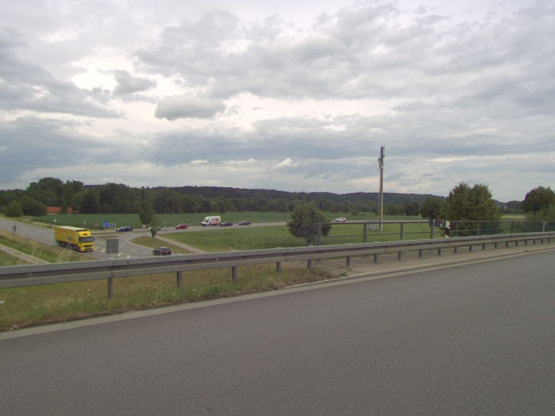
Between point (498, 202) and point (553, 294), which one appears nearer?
point (553, 294)

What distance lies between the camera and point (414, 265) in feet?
41.2

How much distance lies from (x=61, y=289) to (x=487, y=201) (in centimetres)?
6316

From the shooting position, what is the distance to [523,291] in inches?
340

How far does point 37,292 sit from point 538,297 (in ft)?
31.8

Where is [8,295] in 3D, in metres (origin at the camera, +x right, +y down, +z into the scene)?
(-5.36, 1.68, 7.99)

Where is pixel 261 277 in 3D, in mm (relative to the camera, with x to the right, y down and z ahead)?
(-353, 1428, 8874)

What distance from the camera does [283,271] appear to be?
986cm

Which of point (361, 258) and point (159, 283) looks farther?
point (361, 258)

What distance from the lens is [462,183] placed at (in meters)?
66.6

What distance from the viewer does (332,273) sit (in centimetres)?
1005

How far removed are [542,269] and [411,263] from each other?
3.63m

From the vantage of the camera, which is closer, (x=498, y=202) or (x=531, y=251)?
(x=531, y=251)

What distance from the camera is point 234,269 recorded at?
8829mm

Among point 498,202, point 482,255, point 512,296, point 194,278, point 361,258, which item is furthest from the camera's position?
point 498,202

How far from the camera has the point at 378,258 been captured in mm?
12507

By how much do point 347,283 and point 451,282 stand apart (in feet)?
8.25

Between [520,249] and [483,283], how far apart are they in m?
11.0

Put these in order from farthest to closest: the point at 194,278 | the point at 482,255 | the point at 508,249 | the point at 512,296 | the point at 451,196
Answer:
1. the point at 451,196
2. the point at 508,249
3. the point at 482,255
4. the point at 194,278
5. the point at 512,296

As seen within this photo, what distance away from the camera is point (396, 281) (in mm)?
9870

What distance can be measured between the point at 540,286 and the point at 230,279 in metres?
6.68

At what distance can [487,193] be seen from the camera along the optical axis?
207ft

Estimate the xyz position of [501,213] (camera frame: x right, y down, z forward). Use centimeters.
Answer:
(3253, 82, 6389)
